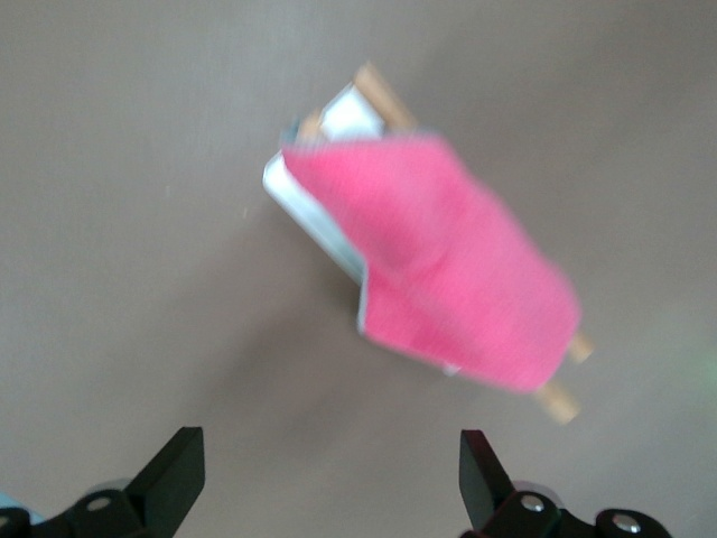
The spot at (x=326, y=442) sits 15.0in from the camera.
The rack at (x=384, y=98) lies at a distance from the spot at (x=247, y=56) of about 5.2in.
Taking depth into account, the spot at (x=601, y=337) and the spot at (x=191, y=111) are 16.1in apart.
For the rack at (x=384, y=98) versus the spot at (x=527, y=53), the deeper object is the spot at (x=527, y=53).
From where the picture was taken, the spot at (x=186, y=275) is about 12.8in away.
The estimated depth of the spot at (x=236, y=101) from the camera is 12.1in.
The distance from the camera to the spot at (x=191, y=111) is 11.9in.
